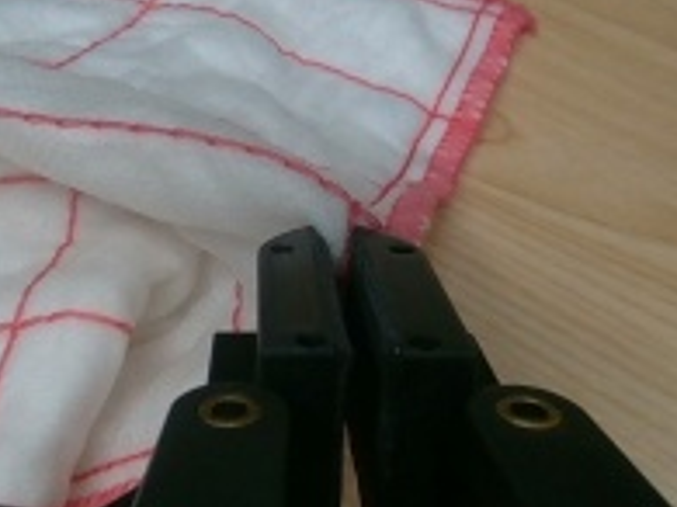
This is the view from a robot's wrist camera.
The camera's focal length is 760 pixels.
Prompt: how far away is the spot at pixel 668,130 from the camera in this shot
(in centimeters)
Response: 19.3 centimeters.

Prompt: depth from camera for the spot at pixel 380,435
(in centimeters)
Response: 7.9 centimeters.

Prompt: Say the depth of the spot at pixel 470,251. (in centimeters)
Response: 17.1 centimeters.

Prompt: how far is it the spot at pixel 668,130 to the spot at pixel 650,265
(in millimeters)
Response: 40 millimeters.

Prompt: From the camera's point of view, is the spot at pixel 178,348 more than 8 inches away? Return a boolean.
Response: False

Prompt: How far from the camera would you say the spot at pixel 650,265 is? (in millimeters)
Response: 173 millimeters.

